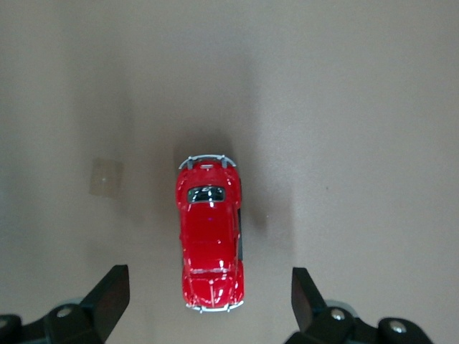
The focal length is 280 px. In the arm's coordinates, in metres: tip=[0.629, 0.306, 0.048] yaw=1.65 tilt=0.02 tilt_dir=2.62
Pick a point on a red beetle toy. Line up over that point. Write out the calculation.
Red beetle toy: at (209, 235)
Where the gripper would land: (214, 263)
Offset right in the image ≈ -0.002 m
Offset up in the image ≈ 0.018 m
Image right, in the arm's axes = (cos(yaw), sin(yaw)) = (cos(1.65), sin(1.65)) = (-0.079, 0.997)
Image up, in the arm's axes = (-sin(yaw), cos(yaw)) = (-0.997, -0.079)
Move = offset right * image right + offset up * image up = -0.002 * (-0.079, 0.997) + 0.018 * (-0.997, -0.079) = (-0.018, -0.003) m
Goal = tip + move = (0.629, 0.306) + (-0.018, -0.003) = (0.611, 0.303) m
Length of the move = sqrt((-0.018)^2 + (-0.003)^2) = 0.018 m
Lined up before the move (within 0.02 m)? 0.018 < 0.02, so yes
